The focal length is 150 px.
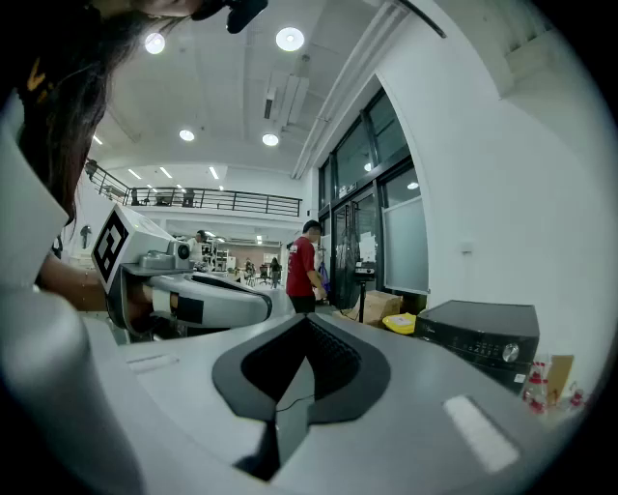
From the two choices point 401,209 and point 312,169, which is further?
point 312,169

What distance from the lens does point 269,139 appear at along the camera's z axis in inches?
149.19

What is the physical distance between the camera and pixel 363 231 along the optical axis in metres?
2.601

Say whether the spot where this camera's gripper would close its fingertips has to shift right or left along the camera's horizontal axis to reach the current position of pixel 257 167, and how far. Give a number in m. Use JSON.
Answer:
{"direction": "left", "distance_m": 1.831}

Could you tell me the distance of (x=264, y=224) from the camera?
4.692m

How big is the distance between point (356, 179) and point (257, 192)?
3.524 m

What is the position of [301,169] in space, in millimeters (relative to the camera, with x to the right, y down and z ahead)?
(-176, -2738, 5032)

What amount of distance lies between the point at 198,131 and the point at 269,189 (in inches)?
128.35

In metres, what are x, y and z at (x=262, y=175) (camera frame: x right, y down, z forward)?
(-1.670, -2.573, 5.065)

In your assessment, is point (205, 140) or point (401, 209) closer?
point (401, 209)

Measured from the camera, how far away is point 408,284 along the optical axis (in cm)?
165.2

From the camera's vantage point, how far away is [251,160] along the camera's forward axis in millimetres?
4756

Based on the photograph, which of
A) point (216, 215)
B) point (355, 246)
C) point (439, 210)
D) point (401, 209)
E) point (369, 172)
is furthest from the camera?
point (216, 215)

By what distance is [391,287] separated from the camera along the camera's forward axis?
6.243 ft

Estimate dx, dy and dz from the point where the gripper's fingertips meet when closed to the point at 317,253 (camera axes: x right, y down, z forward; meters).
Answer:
(0.268, 0.192, 3.445)

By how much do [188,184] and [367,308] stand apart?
703.0 centimetres

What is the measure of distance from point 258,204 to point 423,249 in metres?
4.856

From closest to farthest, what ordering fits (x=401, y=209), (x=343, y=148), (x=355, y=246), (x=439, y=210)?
(x=439, y=210), (x=401, y=209), (x=355, y=246), (x=343, y=148)

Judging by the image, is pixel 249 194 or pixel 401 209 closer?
pixel 401 209

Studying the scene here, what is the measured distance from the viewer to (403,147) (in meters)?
1.595

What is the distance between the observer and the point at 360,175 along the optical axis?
277.6 cm

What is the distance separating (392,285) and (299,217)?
3.902m

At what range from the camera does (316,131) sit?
3396mm

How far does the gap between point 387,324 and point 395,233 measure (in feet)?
4.241

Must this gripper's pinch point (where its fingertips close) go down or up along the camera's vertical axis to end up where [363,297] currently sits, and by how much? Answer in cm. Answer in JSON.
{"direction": "down", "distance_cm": 40.2}

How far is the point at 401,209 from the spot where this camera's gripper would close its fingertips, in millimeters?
2272

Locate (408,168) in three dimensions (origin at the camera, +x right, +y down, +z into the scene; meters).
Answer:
(1.474, -1.081, 1.705)
